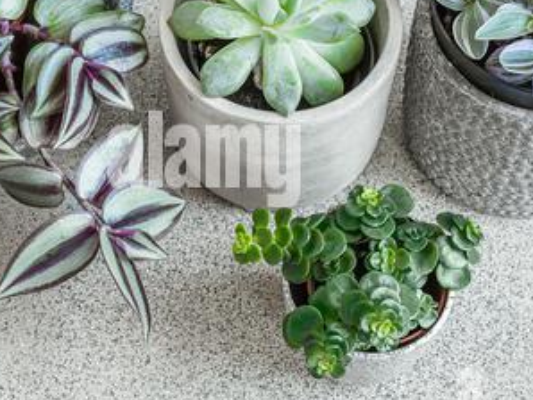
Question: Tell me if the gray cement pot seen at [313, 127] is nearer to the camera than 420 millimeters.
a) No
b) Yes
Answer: a

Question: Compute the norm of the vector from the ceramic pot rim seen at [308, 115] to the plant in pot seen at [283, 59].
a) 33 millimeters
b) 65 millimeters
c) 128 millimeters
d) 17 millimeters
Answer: a

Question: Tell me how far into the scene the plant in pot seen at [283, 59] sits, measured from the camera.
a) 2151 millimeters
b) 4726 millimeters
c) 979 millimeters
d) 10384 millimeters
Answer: c

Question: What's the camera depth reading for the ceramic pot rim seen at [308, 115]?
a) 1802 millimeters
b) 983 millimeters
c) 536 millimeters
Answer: b

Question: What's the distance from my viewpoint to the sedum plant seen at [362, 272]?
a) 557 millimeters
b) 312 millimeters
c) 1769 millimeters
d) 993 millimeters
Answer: d

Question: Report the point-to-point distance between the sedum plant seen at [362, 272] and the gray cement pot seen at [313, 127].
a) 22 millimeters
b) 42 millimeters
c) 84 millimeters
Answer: c

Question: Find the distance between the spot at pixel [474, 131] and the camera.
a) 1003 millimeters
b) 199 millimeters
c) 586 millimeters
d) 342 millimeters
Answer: a

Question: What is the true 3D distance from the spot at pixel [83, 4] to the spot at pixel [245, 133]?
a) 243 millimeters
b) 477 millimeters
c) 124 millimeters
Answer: c

